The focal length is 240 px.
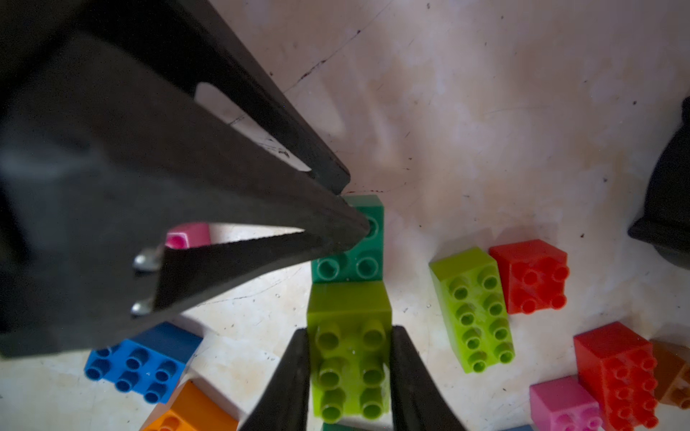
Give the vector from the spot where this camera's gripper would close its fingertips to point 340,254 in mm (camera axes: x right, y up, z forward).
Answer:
(-3, 34, 6)

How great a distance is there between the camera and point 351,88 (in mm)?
123

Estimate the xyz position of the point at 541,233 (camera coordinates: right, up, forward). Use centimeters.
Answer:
(11.8, -1.2, 14.7)

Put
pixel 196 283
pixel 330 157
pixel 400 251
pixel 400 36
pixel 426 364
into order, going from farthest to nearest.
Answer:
pixel 426 364 > pixel 400 251 > pixel 400 36 > pixel 330 157 > pixel 196 283

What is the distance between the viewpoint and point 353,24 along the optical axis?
0.381ft

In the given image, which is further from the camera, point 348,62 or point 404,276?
point 404,276

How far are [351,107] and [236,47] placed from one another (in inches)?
2.63

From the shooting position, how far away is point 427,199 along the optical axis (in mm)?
139

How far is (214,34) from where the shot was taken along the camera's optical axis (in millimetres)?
61

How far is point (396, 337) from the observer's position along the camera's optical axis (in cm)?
8.6

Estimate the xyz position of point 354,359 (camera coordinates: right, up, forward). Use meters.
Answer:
(0.003, -0.052, 0.091)

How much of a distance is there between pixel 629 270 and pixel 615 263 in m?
0.012

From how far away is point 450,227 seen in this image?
0.143 metres

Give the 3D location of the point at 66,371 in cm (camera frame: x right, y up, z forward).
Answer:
(-18.4, -9.8, 15.9)

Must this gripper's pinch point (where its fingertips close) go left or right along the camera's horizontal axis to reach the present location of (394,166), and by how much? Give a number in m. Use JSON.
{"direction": "right", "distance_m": 0.025}

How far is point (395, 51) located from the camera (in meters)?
0.119

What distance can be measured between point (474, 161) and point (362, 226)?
87mm

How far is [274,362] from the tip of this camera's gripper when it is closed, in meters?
0.094

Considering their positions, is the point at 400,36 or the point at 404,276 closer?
the point at 400,36

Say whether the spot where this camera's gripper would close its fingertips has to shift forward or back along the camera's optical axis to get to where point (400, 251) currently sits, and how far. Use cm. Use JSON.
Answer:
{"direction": "forward", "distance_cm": 5.1}

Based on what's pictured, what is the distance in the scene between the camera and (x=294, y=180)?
5.7 cm

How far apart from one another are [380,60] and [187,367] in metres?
0.211

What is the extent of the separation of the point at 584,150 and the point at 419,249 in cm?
10.4

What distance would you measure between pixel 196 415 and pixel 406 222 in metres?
0.175

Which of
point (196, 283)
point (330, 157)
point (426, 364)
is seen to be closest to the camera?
point (196, 283)

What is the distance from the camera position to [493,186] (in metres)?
0.138

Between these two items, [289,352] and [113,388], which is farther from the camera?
[113,388]
